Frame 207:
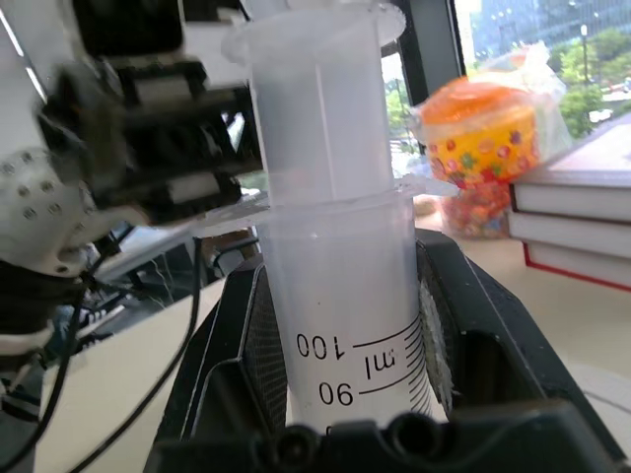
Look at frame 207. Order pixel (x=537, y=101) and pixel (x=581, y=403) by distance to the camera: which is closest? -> Pixel (x=581, y=403), it seems.
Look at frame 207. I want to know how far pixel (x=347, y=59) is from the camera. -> It's 72 millimetres away.
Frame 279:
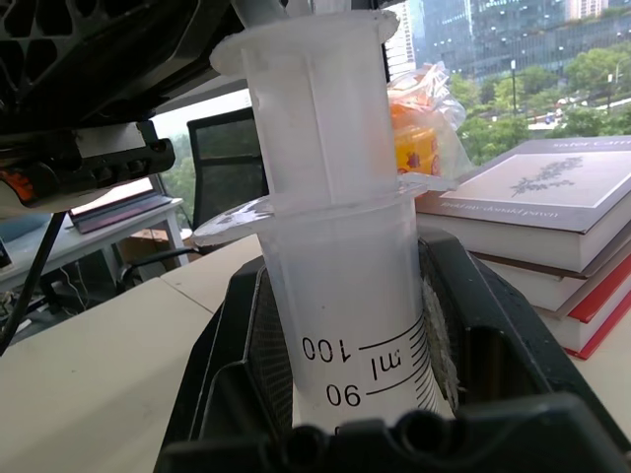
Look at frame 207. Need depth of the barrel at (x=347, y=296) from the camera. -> The depth is 75 millimetres.
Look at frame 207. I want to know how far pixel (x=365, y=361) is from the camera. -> About 79 millimetres.
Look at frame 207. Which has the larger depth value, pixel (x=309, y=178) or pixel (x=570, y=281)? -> It would be pixel (x=570, y=281).
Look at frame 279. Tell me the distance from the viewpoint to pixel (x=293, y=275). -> Approximately 76 millimetres.
